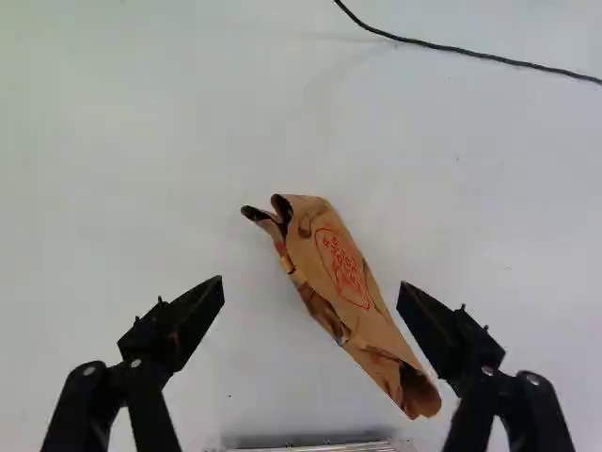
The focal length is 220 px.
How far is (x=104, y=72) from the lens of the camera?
0.677 m

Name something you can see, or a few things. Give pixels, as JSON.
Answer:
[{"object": "thin black cable", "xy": [451, 48]}]

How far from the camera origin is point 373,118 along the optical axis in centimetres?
67.3

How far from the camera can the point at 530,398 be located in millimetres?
90

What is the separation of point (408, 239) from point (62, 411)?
70.5cm

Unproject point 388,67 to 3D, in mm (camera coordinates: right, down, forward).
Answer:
(238, -508, 674)

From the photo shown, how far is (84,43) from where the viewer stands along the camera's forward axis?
678 mm

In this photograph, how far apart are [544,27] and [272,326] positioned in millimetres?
1262

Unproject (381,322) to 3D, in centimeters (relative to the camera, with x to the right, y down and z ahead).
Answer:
(12.8, 15.5, 40.4)

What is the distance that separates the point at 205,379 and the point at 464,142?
1039 millimetres

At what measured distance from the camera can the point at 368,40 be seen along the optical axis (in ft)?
2.214

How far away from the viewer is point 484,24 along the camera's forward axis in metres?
0.669

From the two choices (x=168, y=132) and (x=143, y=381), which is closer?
(x=143, y=381)

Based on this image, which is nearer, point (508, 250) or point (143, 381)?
point (143, 381)

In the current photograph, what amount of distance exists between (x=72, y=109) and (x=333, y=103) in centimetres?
80.9

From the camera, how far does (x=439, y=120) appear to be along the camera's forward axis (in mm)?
670

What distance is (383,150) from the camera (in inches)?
26.44
